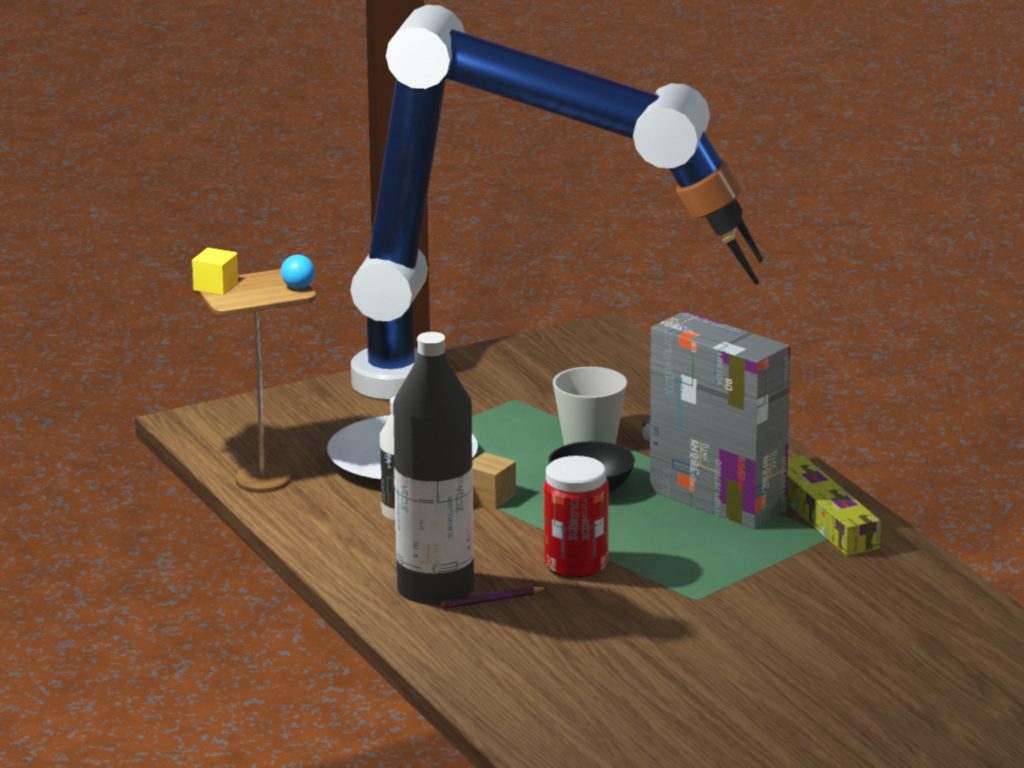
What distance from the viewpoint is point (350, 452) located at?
189.32 inches

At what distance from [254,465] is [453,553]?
0.43 m

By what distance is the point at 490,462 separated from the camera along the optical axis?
4699 mm

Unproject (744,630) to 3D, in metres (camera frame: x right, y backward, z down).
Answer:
(0.259, -4.406, 0.275)

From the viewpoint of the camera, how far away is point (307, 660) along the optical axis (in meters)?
6.04

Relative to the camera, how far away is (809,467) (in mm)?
4698

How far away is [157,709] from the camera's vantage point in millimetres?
5900

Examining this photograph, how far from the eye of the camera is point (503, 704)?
13.968 ft

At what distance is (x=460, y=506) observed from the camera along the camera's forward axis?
443.0cm

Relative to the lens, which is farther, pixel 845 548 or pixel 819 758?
pixel 845 548

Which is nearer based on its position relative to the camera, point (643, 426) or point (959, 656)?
point (959, 656)

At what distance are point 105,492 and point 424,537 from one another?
7.259 ft

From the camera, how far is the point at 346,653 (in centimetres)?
605.4

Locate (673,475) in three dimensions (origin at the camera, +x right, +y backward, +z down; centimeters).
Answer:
(19.2, -469.1, 10.9)

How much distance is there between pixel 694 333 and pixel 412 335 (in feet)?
1.61

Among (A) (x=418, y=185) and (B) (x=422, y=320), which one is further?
(B) (x=422, y=320)

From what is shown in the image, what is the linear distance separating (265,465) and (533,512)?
34.5 centimetres
